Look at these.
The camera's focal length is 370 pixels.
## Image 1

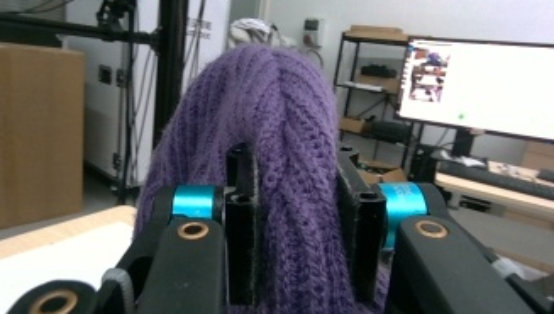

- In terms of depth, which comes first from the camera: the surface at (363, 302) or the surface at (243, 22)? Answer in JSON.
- {"result": "surface at (363, 302)"}
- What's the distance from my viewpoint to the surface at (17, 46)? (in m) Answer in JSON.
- {"result_m": 1.61}
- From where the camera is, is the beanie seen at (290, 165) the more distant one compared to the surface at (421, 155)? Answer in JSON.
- {"result": false}
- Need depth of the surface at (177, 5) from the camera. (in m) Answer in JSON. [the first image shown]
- {"result_m": 1.35}
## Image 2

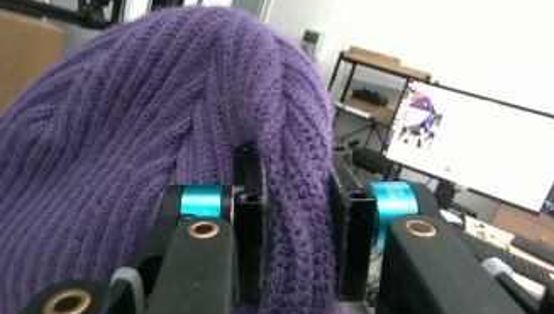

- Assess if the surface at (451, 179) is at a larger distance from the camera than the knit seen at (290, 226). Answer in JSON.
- {"result": true}
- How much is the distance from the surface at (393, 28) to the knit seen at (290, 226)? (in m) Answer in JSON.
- {"result_m": 3.34}
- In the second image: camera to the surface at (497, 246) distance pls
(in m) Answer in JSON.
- {"result_m": 1.40}
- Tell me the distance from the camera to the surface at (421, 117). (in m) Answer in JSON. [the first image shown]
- {"result_m": 1.68}
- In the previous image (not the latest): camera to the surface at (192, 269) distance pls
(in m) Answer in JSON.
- {"result_m": 0.06}
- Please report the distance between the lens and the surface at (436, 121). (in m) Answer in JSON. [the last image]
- {"result_m": 1.55}
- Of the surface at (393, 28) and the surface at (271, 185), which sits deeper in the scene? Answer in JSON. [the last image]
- {"result": "surface at (393, 28)"}
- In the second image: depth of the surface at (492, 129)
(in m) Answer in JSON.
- {"result_m": 1.48}
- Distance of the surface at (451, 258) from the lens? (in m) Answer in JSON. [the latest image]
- {"result_m": 0.07}
